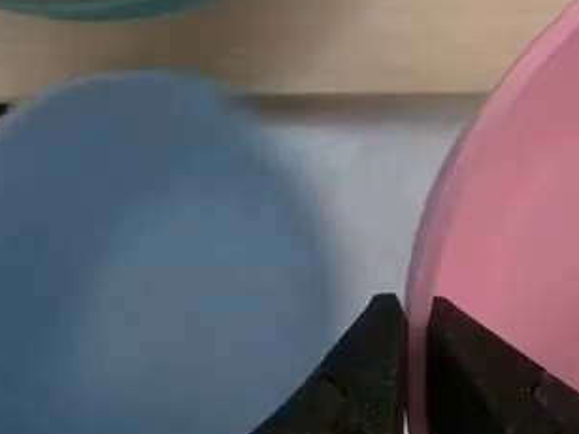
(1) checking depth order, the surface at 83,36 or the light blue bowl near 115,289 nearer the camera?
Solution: the surface at 83,36
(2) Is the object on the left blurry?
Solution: Yes, it is blurry.
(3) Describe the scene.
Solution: A close-up view shows a blurry blue round object on the left and a pink one with a curved rim on the right, with dark gripper fingers at the bottom by the pink rim. Part of a teal round object is at the top left. Behind them are a pale wood-coloured surface and a whitish-grey area.
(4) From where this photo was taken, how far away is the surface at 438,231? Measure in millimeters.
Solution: 93mm
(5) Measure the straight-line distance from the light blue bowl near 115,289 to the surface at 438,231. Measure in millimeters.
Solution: 174mm
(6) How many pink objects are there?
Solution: One
